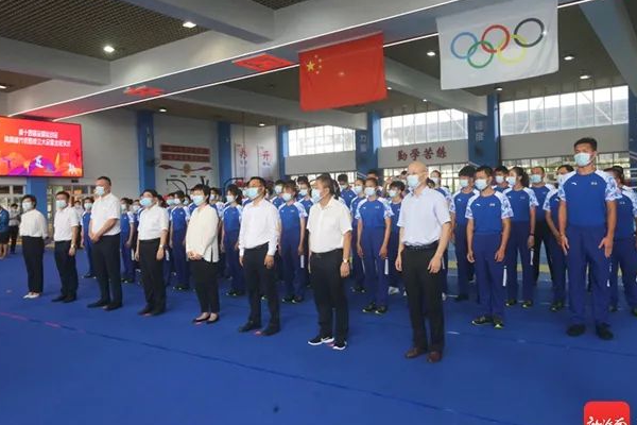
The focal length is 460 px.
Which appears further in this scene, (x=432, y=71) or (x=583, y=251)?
(x=432, y=71)

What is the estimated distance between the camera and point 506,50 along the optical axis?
592cm

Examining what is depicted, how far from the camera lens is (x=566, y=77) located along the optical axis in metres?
14.9

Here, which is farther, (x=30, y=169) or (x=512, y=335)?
(x=30, y=169)

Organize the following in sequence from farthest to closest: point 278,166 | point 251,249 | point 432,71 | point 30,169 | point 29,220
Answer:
1. point 278,166
2. point 30,169
3. point 432,71
4. point 29,220
5. point 251,249

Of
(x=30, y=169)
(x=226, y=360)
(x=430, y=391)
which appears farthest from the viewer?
(x=30, y=169)

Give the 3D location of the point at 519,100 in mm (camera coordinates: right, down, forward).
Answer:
(8035, -4473, 18014)

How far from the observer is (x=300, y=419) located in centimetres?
285

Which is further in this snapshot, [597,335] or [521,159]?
[521,159]

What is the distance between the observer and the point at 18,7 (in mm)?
7878

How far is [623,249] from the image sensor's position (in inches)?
178

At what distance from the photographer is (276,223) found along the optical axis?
182 inches

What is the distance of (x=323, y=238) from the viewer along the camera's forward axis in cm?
406

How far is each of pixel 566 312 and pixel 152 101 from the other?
51.1 ft

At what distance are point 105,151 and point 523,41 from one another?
16.7 metres

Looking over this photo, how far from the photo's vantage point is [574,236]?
3998 mm

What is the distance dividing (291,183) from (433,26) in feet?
10.6

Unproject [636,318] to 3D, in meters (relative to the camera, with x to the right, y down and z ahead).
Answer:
(3.17, 1.05, 4.49)

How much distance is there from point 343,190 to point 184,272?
2830 millimetres

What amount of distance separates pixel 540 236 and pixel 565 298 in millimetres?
776

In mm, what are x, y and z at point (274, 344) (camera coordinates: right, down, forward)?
(-398, 1202, 4254)

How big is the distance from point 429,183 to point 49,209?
52.6 ft

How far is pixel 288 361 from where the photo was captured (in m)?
3.80
